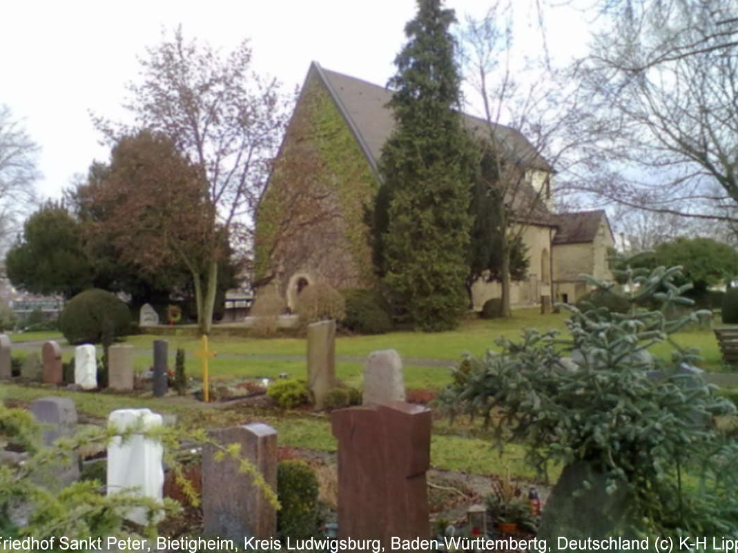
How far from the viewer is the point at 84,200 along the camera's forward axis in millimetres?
33284

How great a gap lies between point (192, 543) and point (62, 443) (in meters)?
2.69

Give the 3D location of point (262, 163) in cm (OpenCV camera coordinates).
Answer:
(-383, -409, 2685)

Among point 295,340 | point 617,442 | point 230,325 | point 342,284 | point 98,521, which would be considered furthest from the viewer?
point 342,284

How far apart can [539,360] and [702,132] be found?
16657mm

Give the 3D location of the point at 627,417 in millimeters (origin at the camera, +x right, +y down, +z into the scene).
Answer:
(1354, 738, 3886)

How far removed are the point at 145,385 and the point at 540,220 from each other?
96.6ft

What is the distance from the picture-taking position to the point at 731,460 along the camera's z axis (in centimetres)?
412

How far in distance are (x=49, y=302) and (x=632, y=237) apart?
136 ft

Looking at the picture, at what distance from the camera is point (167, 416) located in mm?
10343

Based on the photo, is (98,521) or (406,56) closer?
(98,521)

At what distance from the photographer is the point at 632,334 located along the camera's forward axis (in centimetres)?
411

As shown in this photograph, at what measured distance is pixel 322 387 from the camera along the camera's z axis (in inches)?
446

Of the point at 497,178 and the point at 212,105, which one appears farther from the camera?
the point at 497,178

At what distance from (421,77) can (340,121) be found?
9093 mm

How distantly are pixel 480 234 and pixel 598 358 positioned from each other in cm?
2841

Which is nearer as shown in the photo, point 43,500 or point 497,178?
point 43,500

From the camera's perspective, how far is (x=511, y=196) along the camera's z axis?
118 feet

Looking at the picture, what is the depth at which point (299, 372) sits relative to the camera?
50.1 ft

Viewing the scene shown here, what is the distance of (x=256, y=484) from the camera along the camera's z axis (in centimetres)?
434

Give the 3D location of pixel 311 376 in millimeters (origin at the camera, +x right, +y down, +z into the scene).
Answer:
(-880, 1532, 11434)

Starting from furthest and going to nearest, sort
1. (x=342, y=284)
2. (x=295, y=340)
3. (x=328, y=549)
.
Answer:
(x=342, y=284) → (x=295, y=340) → (x=328, y=549)

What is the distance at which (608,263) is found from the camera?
5.38 meters
